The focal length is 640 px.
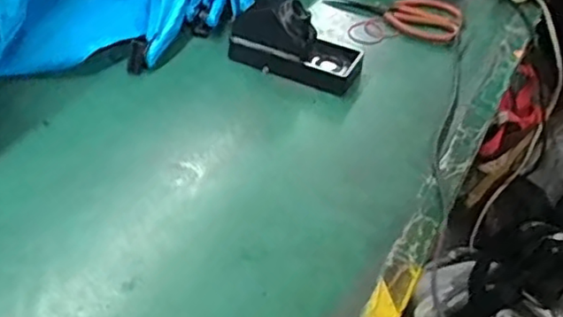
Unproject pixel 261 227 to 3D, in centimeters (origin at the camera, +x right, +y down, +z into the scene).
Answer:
(-1.8, 6.3, 58.3)

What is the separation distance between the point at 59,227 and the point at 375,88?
14.56 inches

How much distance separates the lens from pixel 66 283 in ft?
1.67

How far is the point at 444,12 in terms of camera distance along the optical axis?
813 millimetres

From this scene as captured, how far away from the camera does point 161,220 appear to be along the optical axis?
22.54 inches

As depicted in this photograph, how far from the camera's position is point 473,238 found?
3.391 ft

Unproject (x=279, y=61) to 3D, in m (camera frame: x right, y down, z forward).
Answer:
(-0.003, -0.110, 0.725)

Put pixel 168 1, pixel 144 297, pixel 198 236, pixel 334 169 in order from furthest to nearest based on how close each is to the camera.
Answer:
pixel 168 1, pixel 334 169, pixel 198 236, pixel 144 297

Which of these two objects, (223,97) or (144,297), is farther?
(223,97)

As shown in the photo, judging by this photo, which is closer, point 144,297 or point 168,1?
point 144,297

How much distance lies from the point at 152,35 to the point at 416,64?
308 mm

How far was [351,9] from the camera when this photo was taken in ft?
2.71

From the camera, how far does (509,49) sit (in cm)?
77.4

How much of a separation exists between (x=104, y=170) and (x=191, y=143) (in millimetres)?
90

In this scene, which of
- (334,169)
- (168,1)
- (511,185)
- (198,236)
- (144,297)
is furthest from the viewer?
(511,185)

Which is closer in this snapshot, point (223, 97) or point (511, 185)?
point (223, 97)

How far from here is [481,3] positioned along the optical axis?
2.659ft

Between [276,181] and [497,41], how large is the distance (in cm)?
35.0

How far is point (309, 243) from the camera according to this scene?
1.876 feet

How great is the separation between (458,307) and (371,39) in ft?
1.50

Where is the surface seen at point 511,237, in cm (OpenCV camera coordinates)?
(35.9, 12.4, 100.7)

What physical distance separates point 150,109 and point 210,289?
246 millimetres

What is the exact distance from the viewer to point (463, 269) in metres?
1.02
